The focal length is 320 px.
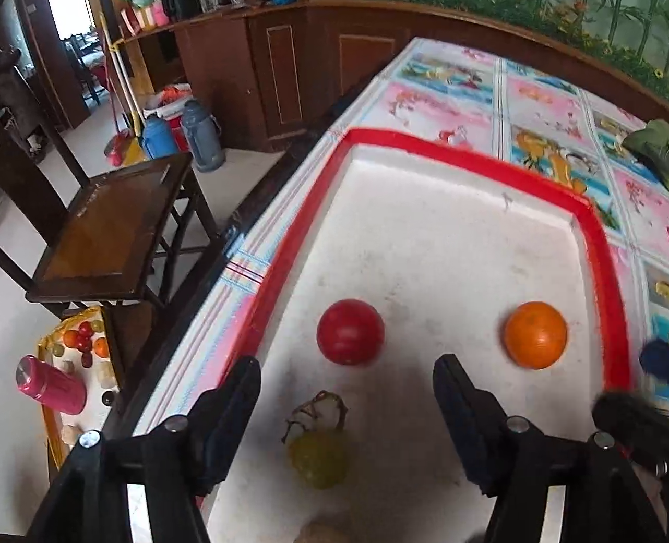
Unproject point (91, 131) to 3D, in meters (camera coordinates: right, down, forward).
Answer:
(-2.098, -1.204, 1.977)

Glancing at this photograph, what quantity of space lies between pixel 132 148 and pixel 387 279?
1940 millimetres

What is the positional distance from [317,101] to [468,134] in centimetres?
124.2

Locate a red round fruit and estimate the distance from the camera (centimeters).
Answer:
(350, 331), 13.7 centimeters

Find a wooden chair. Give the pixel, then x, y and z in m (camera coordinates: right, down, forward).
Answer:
[106,229], at (-0.521, -0.097, 0.594)

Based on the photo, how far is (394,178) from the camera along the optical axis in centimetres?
22.5

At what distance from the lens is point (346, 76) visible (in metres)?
1.160

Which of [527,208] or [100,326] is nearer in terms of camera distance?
[527,208]

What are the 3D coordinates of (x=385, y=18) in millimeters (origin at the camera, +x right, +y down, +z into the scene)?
(176, -919, 887)

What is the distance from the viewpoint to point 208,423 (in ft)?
0.246

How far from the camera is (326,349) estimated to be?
5.47 inches

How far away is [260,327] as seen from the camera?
149mm

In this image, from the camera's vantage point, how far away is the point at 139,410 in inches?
5.30

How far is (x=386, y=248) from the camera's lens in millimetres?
191

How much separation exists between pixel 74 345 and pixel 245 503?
52.4 cm

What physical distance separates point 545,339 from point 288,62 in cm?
137.7

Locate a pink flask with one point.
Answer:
(50,383)

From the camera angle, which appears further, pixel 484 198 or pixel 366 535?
pixel 484 198

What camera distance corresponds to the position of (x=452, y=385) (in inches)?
3.65
